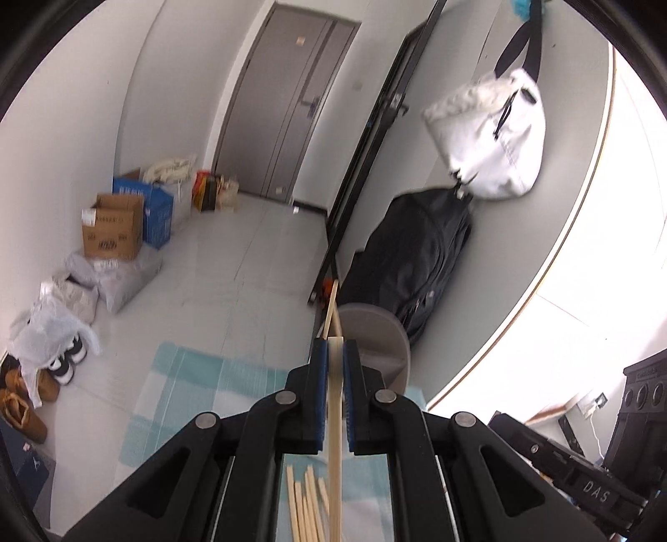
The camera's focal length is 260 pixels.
(1) Depth to pixel 314,146, please. Tell me briefly.
Solution: Approximately 213.3 cm.
(2) How far from the camera would you say pixel 296,465 is? Tell me briefly.
Solution: It's roughly 26.2 cm from the lens.
(3) Is pixel 489,107 in excess of 56 cm from the lens?
Solution: no
(4) What's the camera's distance to pixel 404,389? Tell me briefly.
Solution: It's roughly 26.1 cm from the lens.
